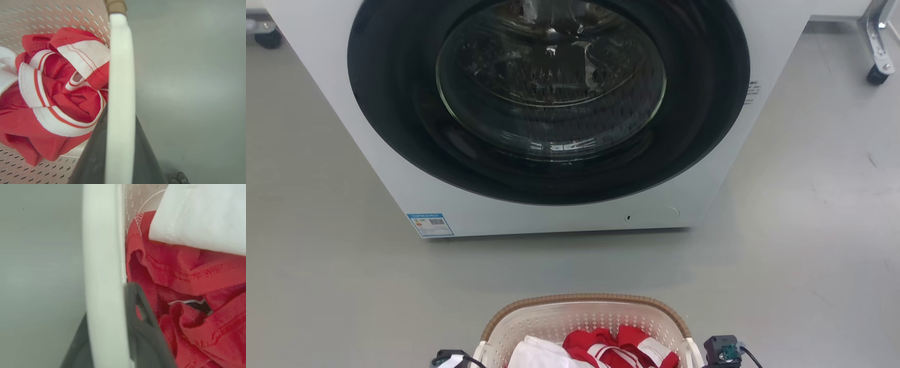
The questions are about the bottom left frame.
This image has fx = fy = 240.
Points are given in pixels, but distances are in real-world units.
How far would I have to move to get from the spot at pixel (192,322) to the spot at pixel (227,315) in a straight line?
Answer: 2.2 cm
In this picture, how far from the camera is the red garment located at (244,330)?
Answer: 15.1 cm
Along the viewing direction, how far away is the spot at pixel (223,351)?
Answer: 15.6 cm
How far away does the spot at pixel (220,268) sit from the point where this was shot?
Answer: 14.3 cm
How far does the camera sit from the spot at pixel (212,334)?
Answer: 15.5 cm
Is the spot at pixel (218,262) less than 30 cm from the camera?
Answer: yep
